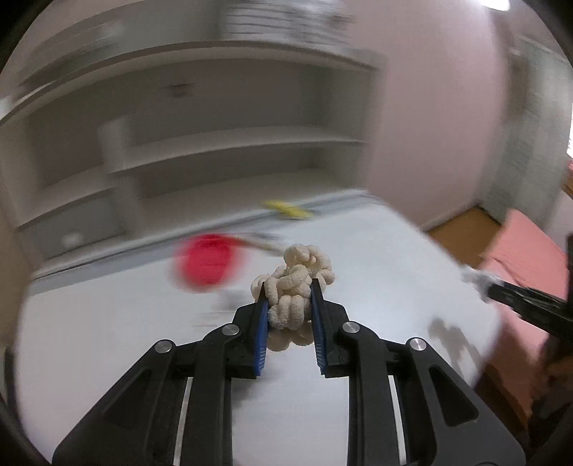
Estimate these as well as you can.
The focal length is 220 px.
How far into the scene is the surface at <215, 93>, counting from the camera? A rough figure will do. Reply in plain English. It's about 37 cm away.
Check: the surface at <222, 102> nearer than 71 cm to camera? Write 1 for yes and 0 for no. 1
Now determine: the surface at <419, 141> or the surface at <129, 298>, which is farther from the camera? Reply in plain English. The surface at <419, 141> is farther.
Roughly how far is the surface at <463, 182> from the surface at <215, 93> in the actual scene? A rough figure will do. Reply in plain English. Looks like 203 cm.
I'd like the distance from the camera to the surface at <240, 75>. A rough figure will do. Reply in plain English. Somewhere near 37 cm.
